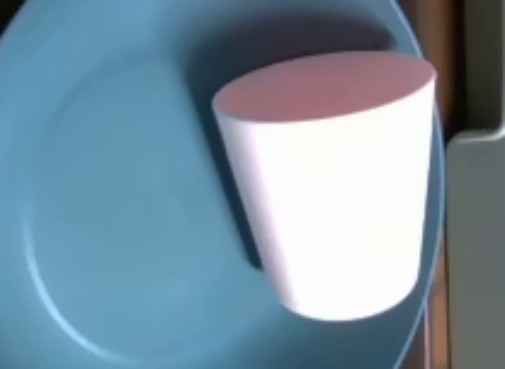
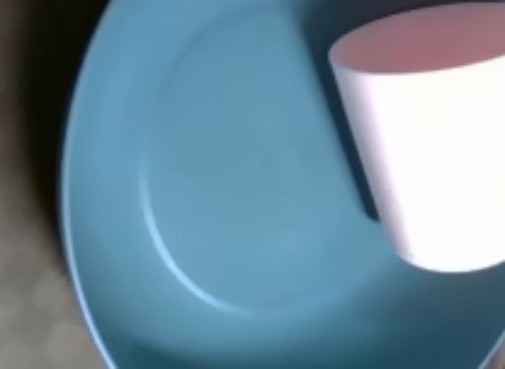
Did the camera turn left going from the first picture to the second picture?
yes
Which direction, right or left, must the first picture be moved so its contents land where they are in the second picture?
right
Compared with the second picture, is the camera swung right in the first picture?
yes
